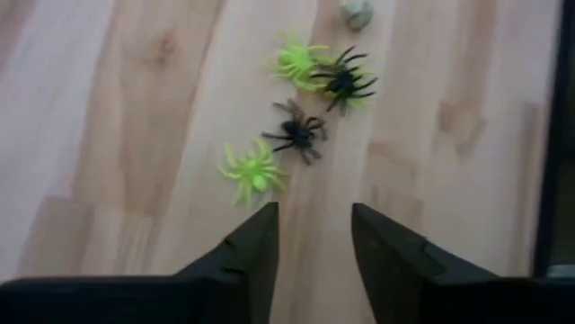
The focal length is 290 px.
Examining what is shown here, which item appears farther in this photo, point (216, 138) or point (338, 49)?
point (338, 49)

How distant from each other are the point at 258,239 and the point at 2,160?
0.339ft

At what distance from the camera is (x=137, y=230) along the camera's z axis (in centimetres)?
11.8

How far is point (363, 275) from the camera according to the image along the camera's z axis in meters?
0.093

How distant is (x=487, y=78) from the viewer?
0.191m

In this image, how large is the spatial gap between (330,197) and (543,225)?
0.166 m

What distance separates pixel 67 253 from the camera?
0.360 ft

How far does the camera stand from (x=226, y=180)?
13.1cm

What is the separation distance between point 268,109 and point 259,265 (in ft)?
0.288

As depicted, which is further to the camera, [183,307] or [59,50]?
[59,50]

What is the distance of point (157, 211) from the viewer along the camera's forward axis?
12.1cm

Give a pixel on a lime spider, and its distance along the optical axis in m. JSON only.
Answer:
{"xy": [253, 173], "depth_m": 0.135}

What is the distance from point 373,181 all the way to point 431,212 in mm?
44

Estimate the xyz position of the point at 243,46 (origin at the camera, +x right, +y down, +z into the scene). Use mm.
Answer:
(-22, -56, 137)

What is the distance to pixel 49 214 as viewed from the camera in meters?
0.109

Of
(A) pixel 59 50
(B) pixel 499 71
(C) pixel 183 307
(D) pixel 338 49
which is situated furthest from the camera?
(B) pixel 499 71

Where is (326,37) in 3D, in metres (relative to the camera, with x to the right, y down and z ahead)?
(0.019, -0.067, 0.152)

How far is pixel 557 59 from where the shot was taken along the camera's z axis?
0.711 ft
